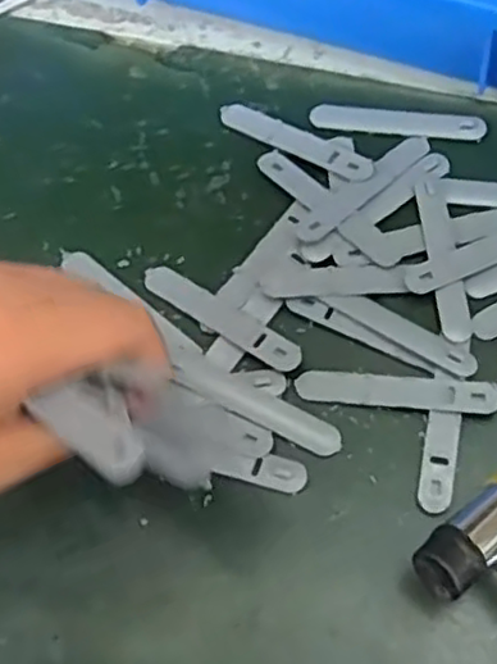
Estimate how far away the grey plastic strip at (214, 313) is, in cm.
39.9
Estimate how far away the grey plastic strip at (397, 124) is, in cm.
45.3
